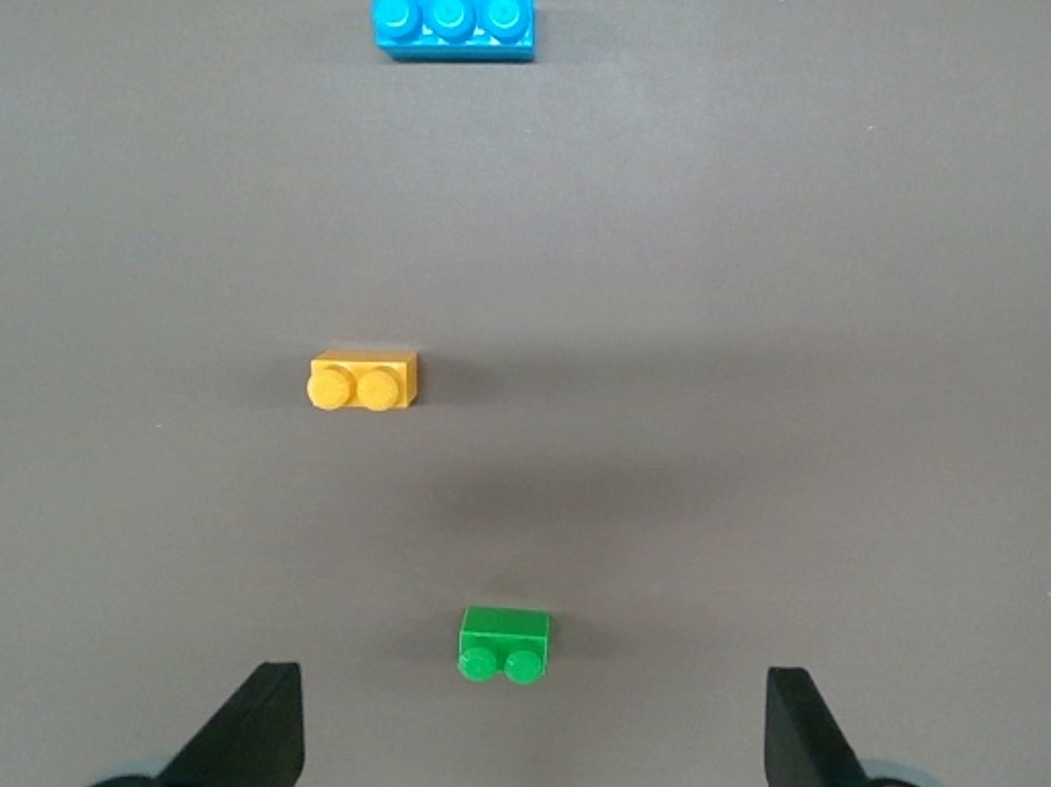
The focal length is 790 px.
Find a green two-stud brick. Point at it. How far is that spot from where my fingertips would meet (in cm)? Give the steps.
Where the fingertips would meet: at (538, 685), depth ≈ 16.4 cm
Green two-stud brick: at (505, 645), depth ≈ 56.1 cm
Forward = object depth − fingertip depth = 56.1 − 16.4 = 39.7 cm
Right of the fingertips ≈ -4.8 cm
Down from the fingertips ≈ 12.2 cm
Total distance = √(forward² + right² + down²) = √(39.7² + (-4.8)² + 12.2²) = 41.8 cm
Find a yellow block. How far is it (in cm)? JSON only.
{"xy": [362, 385], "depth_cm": 50.1}
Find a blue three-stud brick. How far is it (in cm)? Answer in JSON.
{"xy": [454, 23], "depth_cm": 46.1}
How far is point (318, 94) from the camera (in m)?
0.510
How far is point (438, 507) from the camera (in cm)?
57.6
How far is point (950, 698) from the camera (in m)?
0.627
